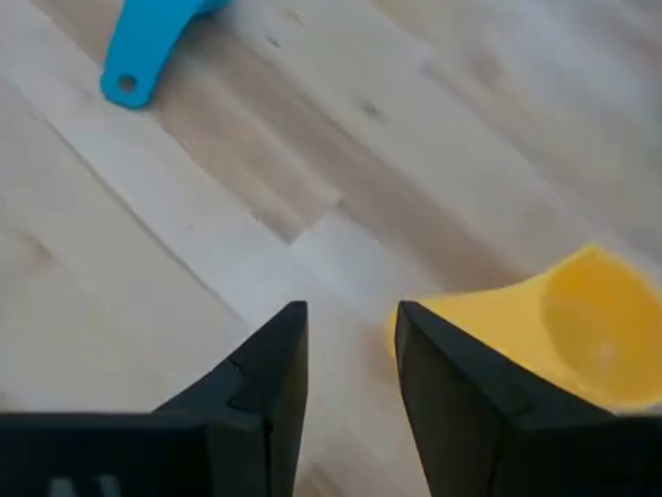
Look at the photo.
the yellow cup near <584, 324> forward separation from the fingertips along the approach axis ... 4.1 in
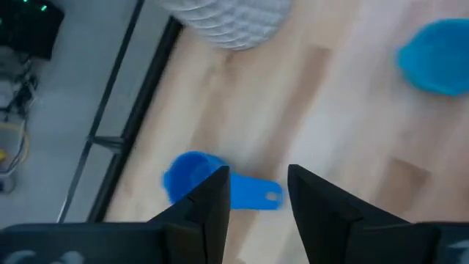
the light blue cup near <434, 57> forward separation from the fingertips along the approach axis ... 4.5 in
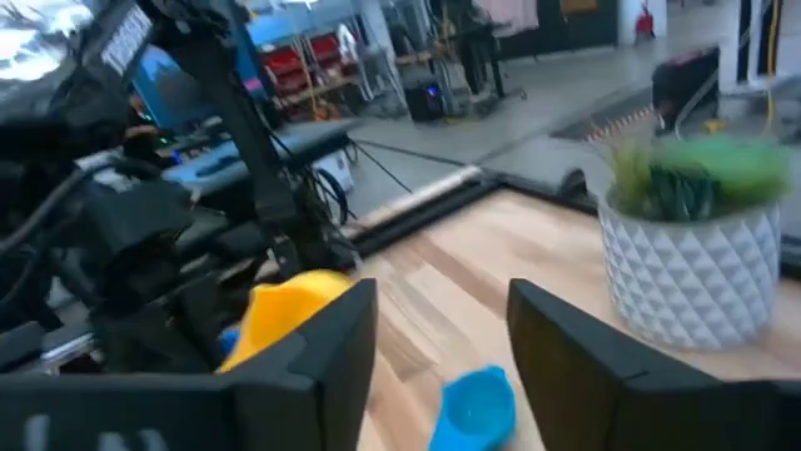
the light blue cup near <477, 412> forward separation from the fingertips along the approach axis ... 6.8 in
